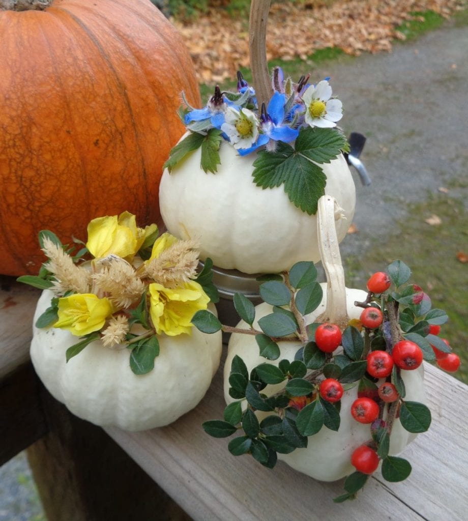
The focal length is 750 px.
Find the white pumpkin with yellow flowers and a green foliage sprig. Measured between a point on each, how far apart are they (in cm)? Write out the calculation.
White pumpkin with yellow flowers: pixel (124, 327), depth ≈ 32.0 cm
Green foliage sprig: pixel (317, 367), depth ≈ 29.5 cm
Gap across the image ≈ 8.0 cm
Depth gap = 32.0 - 29.5 = 2.5 cm
Distance = √(gap across the image² + depth gap²) = √(8.0² + 2.5²) = 8.4 cm
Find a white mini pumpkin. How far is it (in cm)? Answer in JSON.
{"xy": [325, 441], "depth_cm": 30.8}
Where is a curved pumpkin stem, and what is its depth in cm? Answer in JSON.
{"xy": [331, 261], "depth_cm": 31.1}
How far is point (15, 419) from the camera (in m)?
0.43
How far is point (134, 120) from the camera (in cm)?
39.1
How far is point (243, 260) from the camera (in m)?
0.35
